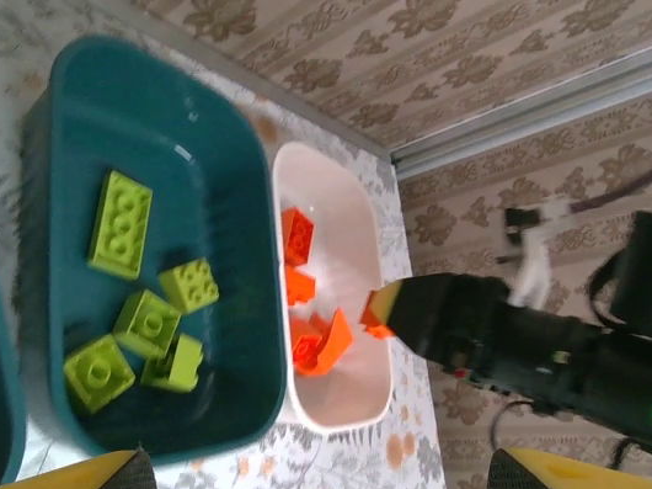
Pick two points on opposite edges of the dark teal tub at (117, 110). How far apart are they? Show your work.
True size ≈ 16.2 cm
Opposite edges: (24, 255), (276, 243)
Size in the image = √((276 − 24)² + (255 − 243)²) = 252 px
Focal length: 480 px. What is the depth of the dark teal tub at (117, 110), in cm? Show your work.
Distance = focal length × true size / size in the image = 480 × 16.2 / 252 = 30.9 cm
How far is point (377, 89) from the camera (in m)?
0.591
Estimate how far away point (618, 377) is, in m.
0.259
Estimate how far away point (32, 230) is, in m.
0.249
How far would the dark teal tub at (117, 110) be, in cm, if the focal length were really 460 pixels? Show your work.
Distance = focal length × true size / size in the image = 460 × 16.2 / 252 = 29.6 cm
